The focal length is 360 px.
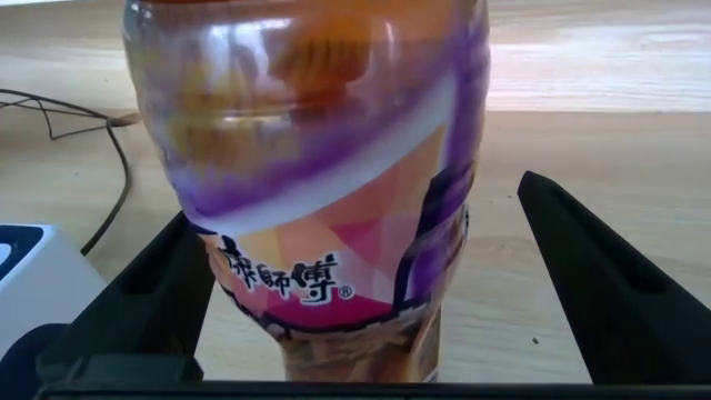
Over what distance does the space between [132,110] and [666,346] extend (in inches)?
24.63

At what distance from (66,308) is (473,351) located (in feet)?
0.743

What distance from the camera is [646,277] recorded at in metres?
0.076

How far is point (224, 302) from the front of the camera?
230 millimetres

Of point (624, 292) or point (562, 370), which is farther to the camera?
point (562, 370)

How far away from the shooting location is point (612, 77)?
0.340m

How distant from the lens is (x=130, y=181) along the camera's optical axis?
1.206 feet

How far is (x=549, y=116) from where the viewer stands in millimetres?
364

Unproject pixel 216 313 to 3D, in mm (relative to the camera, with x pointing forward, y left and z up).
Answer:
(223, 83, -70)

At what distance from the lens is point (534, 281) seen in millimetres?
212

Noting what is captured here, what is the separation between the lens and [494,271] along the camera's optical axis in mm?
222

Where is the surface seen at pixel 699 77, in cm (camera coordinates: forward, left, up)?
(32.1, -31.3, 11.0)

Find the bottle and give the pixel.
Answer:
(322,190)

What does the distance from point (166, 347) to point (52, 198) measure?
1.278ft

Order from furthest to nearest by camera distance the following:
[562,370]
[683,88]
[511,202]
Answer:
[683,88]
[511,202]
[562,370]

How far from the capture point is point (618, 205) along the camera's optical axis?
0.254 meters

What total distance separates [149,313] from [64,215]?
1.140ft

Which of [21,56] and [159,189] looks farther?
[21,56]
